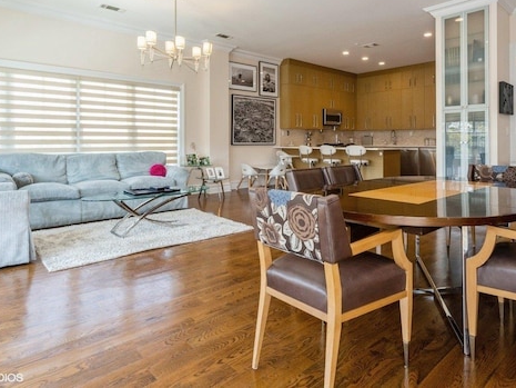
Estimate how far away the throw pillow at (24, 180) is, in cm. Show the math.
Endpoints: (14, 182), (32, 175)
Actual size ≈ 23.4 cm
Size in the image = sqrt((32 - 14)^2 + (182 - 175)^2) = 19 px
Focal length ≈ 360 px
Distance = focal length * actual size / size in the image = 360 * 23.4 / 19 = 443.4 cm
